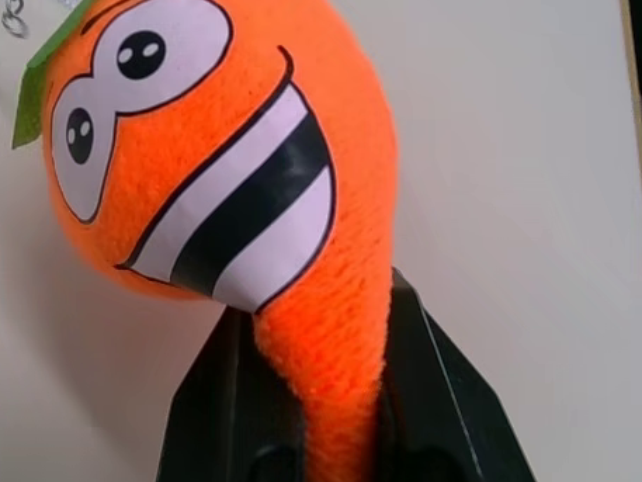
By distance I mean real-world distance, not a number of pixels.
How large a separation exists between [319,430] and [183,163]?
0.04m

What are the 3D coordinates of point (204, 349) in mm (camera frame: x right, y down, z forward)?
(-16, 14, 73)

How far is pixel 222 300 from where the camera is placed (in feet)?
0.23

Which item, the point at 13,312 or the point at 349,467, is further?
the point at 13,312

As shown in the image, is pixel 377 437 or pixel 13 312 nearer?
pixel 377 437

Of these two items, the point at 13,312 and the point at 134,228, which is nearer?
the point at 134,228

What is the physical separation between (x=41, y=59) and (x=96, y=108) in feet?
0.10

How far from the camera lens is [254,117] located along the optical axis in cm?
6.8

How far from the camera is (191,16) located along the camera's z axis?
2.94 inches

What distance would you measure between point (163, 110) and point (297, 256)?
0.03 m

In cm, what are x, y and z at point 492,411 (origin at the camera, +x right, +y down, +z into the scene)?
(1.9, 1.9, 6.5)

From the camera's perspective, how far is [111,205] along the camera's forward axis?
0.242ft

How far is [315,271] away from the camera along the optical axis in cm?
6.5

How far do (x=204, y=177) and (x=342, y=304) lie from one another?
0.88 inches

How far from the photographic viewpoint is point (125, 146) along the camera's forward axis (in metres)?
0.07

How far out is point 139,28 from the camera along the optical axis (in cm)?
7.7

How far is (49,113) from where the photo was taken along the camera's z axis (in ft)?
0.28

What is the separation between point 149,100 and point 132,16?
1.7 centimetres

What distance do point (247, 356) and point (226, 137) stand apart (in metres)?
0.03

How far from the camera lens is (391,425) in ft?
0.21

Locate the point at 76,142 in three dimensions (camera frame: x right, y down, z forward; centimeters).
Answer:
(-3.7, -1.5, 7.9)
